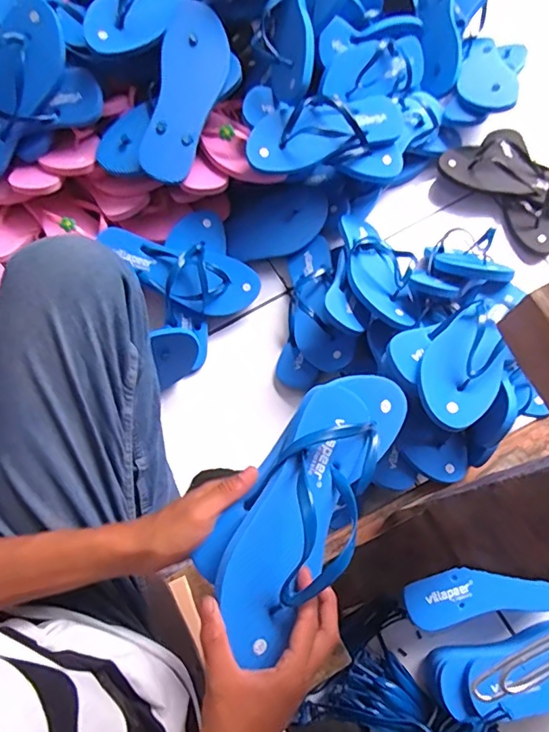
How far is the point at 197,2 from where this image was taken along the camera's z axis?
2.443 ft

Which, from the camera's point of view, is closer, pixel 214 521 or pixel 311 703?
pixel 214 521

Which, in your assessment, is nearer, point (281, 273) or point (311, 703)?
point (311, 703)

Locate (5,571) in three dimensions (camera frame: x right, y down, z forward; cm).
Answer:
(-19.8, 15.3, 37.0)

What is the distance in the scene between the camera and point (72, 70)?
754 millimetres

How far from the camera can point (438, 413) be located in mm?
554

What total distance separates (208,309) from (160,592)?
423 mm

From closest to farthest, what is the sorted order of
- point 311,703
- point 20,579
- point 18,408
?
point 20,579, point 18,408, point 311,703

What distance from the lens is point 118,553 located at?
0.387 metres

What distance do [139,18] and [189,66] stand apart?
8.5cm

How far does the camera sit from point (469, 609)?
1.901 ft

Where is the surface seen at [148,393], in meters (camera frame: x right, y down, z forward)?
(-0.129, 0.030, 0.528)

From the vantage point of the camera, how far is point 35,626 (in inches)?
15.90

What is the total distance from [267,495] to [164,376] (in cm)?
37.6

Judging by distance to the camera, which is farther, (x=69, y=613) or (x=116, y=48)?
(x=116, y=48)

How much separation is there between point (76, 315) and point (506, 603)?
56.3 centimetres

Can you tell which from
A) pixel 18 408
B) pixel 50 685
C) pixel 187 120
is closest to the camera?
pixel 50 685

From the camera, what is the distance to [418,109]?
2.842 ft

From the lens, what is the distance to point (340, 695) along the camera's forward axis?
60.4 centimetres

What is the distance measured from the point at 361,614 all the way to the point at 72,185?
2.400 feet

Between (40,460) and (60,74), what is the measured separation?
1.902ft

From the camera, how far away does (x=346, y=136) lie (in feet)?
2.472

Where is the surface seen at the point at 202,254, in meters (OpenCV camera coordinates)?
(-0.105, -0.161, 0.783)
